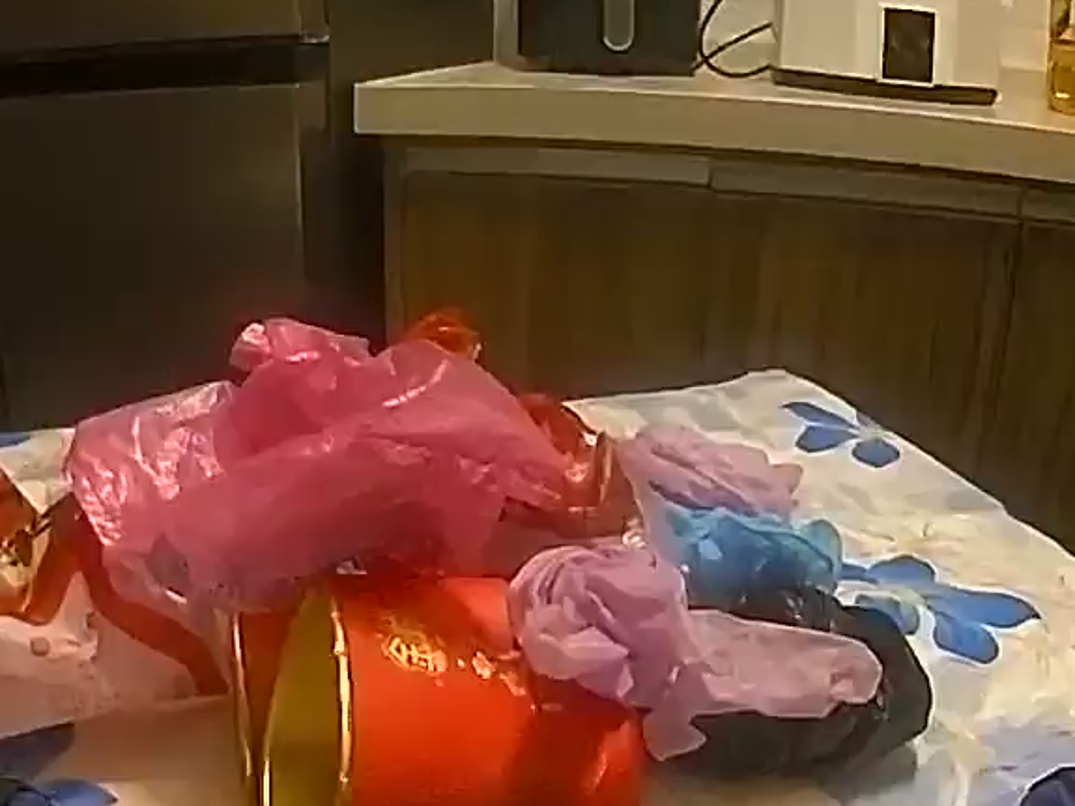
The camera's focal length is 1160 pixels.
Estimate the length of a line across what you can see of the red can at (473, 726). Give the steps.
Physical size: about 10.8 cm
Endpoints: (237, 733), (641, 722)
Apparent size = sqrt((641 - 237)^2 + (733 - 722)^2) = 404 px
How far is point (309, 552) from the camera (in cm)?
28.4
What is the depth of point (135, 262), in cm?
103.5
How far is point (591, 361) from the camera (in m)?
1.13
